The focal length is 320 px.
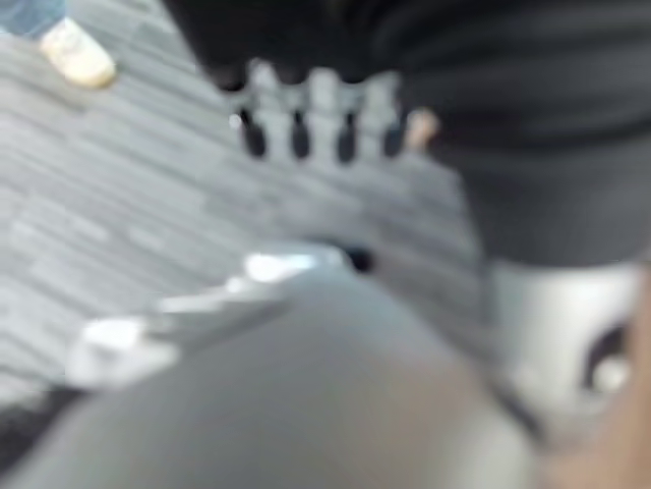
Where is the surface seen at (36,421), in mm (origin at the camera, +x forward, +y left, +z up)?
(106, 99, -53)

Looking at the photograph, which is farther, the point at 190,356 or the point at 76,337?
the point at 76,337

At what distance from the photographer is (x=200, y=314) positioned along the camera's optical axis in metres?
0.157

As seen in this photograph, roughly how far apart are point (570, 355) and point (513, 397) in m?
0.038

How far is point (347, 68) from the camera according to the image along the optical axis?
0.091 m

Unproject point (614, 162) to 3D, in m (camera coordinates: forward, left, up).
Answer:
(0.089, -0.079, 0.028)

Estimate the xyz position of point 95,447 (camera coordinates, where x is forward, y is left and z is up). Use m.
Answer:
(0.091, 0.068, -0.053)

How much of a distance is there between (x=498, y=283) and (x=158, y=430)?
0.453 ft

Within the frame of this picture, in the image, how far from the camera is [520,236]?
118mm

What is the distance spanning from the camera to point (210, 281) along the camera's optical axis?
0.534 metres

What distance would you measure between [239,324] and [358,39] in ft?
0.383

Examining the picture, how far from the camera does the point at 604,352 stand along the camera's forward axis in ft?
0.446

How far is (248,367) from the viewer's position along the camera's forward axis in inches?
4.82

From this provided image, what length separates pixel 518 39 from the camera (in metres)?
0.077

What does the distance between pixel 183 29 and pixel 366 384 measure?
4.92 inches

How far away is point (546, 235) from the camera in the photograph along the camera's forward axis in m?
0.112

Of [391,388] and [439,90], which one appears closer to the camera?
[439,90]

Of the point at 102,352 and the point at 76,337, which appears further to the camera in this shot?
the point at 76,337

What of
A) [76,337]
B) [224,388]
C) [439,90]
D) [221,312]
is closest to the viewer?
[439,90]

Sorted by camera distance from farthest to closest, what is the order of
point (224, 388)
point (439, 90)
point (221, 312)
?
point (221, 312), point (224, 388), point (439, 90)

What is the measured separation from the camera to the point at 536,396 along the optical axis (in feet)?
0.506

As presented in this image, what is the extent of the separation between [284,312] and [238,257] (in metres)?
0.410

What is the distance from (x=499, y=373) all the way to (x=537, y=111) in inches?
5.08
